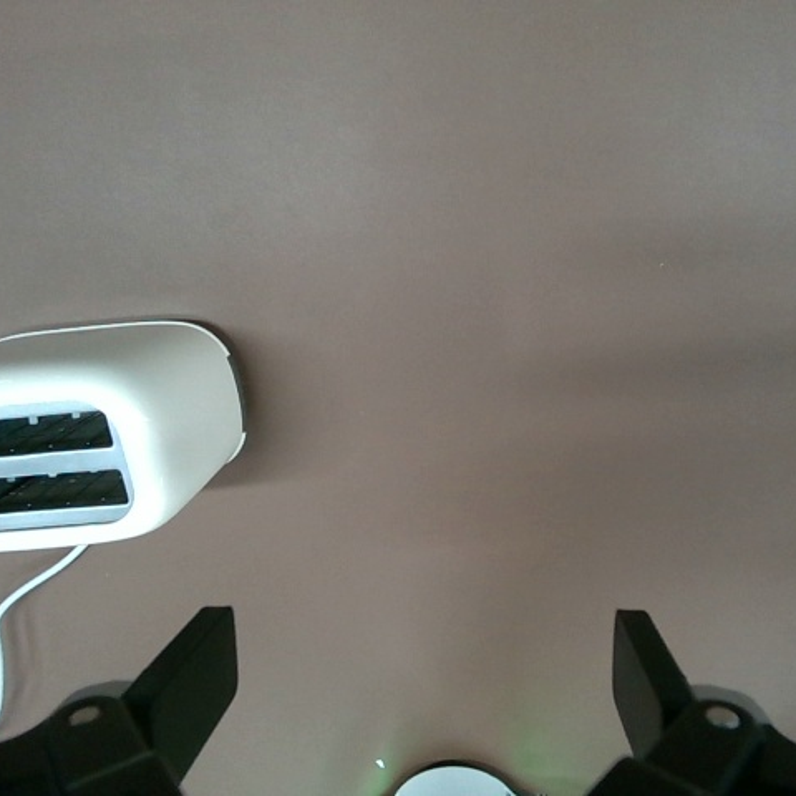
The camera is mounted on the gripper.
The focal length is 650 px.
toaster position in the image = (78, 435)
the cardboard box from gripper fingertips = not in this picture
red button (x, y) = can't see any red button
